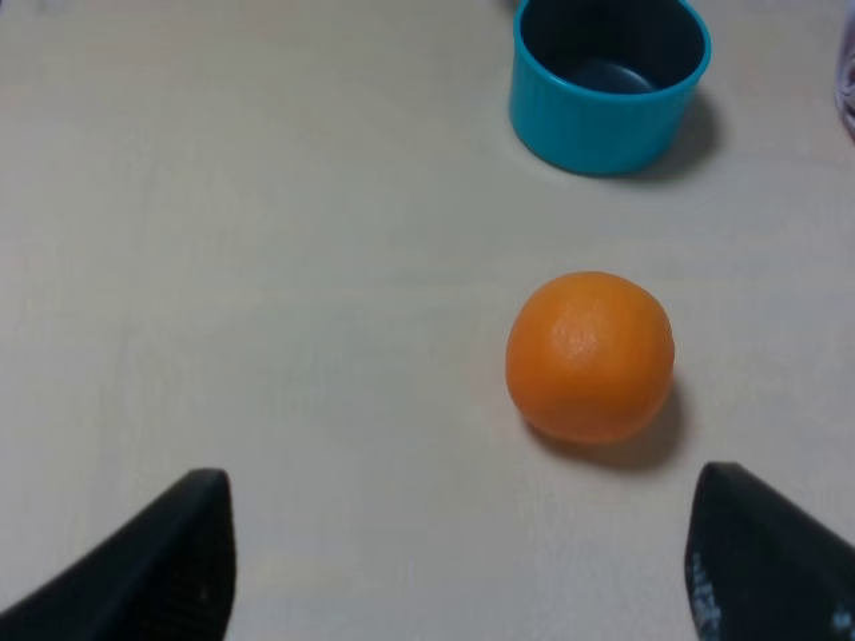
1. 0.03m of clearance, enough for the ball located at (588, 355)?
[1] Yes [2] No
[2] No
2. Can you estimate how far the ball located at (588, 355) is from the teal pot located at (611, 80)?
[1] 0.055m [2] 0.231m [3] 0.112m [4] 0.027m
[2] 0.231m
